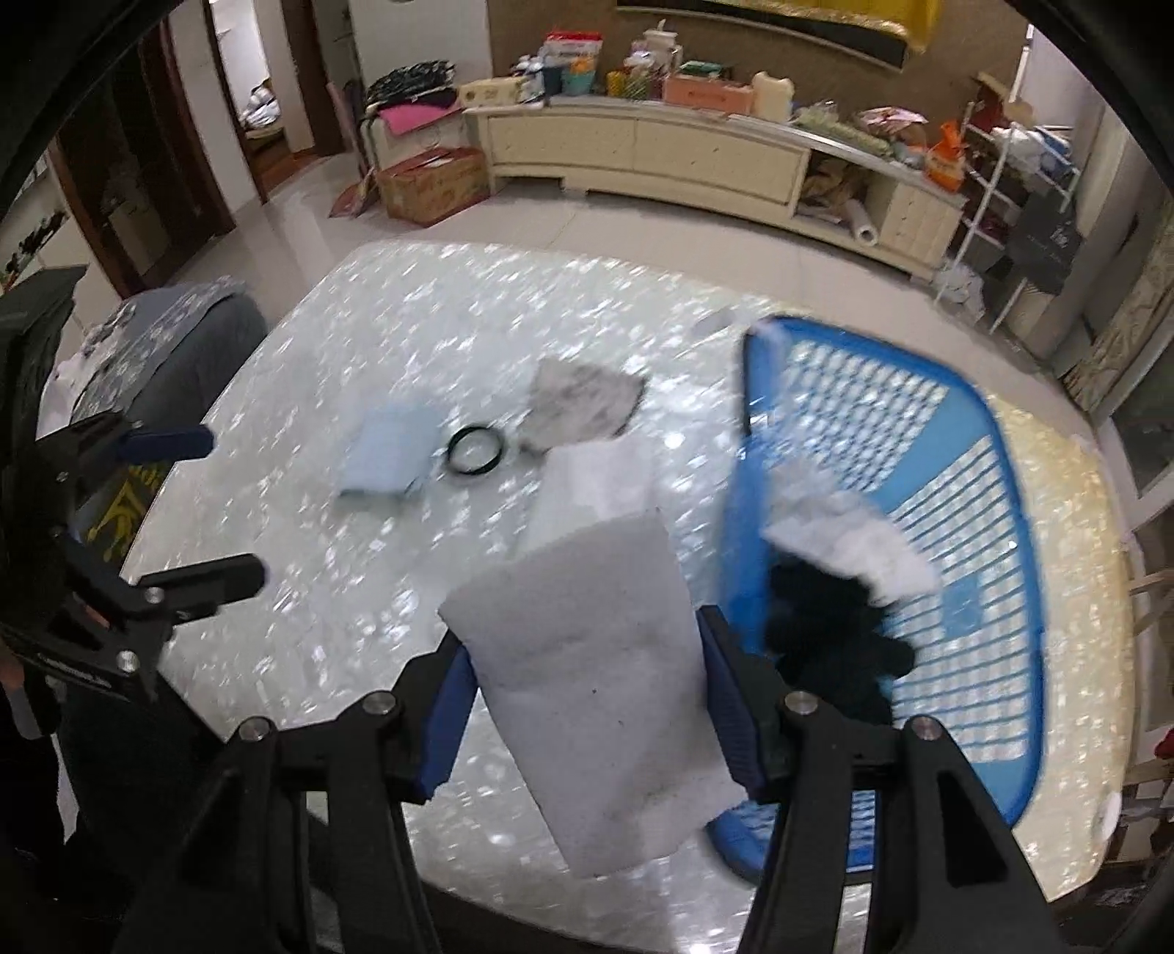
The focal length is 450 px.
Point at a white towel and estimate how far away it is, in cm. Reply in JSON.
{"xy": [580, 637], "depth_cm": 9.9}
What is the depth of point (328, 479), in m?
0.311
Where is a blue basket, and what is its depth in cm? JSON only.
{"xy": [907, 435], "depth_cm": 25.2}
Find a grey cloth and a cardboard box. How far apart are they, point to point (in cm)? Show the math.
Grey cloth: pixel (580, 402), depth: about 33.0 cm
Cardboard box: pixel (430, 187), depth: about 122.8 cm
Difference in the image plane: about 116.6 cm
Depth difference = 122.8 - 33.0 = 89.8 cm
Total distance = sqrt(difference in the image plane^2 + depth difference^2) = sqrt(116.6^2 + 89.8^2) = 147.2 cm
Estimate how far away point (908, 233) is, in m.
1.071
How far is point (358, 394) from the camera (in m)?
0.354
